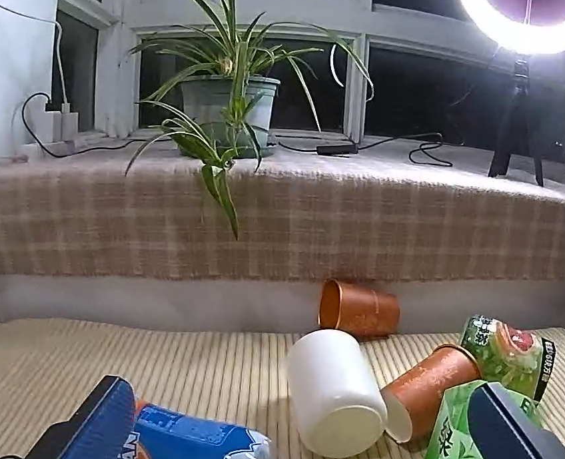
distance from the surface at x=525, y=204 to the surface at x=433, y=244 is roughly 15.1 centimeters
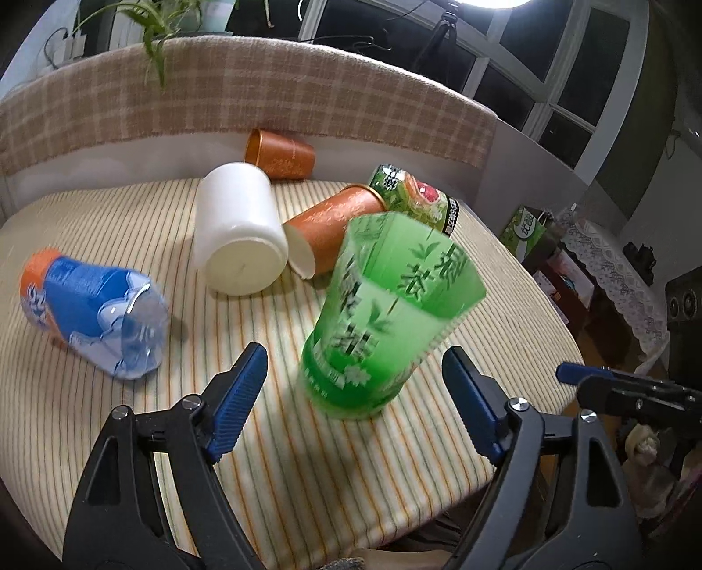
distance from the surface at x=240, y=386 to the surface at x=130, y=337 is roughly 8.1 centimeters
